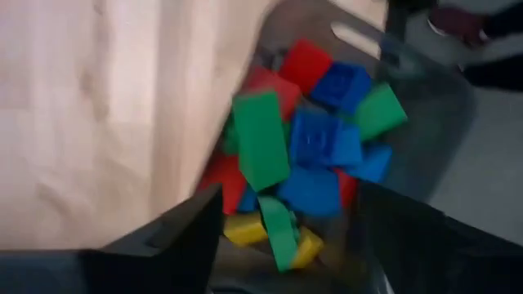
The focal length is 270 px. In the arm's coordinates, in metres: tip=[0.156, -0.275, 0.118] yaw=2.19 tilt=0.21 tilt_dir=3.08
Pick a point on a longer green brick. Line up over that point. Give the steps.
Longer green brick: at (262, 140)
Going straight down, the gripper lands at: (267, 162)
Gap right in the picture ≈ -0.004 m
Gap up in the picture ≈ 0.014 m
Picture right, in the arm's axes = (cos(yaw), sin(yaw)) = (cos(2.19), sin(2.19)) = (-0.580, 0.814)
Picture up, in the arm's axes = (-sin(yaw), cos(yaw)) = (-0.814, -0.580)
Move = gap right · picture right + gap up · picture up = -0.004 · (-0.580, 0.814) + 0.014 · (-0.814, -0.580) = (-0.009, -0.011) m
Target = tip + move = (0.156, -0.275) + (-0.009, -0.011) = (0.147, -0.286) m
Length of the move = √((-0.009)² + (-0.011)²) = 0.014 m
Already lined up (within 0.02 m)? 0.014 < 0.02, so yes
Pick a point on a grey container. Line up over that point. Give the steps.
Grey container: at (425, 163)
Going straight down, the gripper lands at: (267, 162)
Gap right in the picture ≈ 0.108 m
Gap up in the picture ≈ -0.004 m
Picture right, in the arm's axes = (cos(yaw), sin(yaw)) = (cos(2.19), sin(2.19)) = (-0.580, 0.814)
Picture up, in the arm's axes = (-sin(yaw), cos(yaw)) = (-0.814, -0.580)
Move = gap right · picture right + gap up · picture up = 0.108 · (-0.580, 0.814) + (-0.004) · (-0.814, -0.580) = (-0.059, 0.090) m
Target = tip + move = (0.156, -0.275) + (-0.059, 0.090) = (0.097, -0.185) m
Length of the move = √((-0.059)² + 0.090²) = 0.108 m
Already lined up (within 0.02 m)? 0.108 ≥ 0.02, so no
